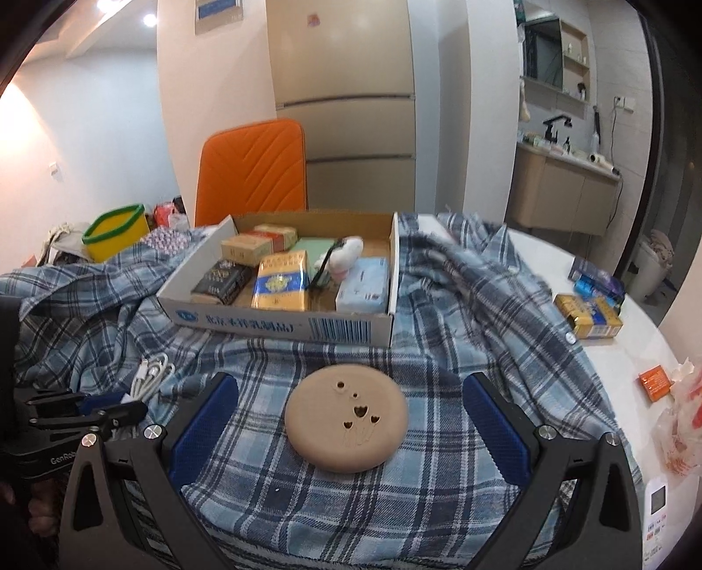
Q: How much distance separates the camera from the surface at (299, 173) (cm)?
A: Depth: 55.7 cm.
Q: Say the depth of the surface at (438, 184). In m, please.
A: 1.445 m from the camera.
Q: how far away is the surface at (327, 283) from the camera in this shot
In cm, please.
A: 28.8 cm, roughly.
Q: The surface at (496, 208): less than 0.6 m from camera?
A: no
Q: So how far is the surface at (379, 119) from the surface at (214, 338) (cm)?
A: They're about 94.1 cm apart.
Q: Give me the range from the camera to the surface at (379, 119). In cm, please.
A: Approximately 83.4 cm.
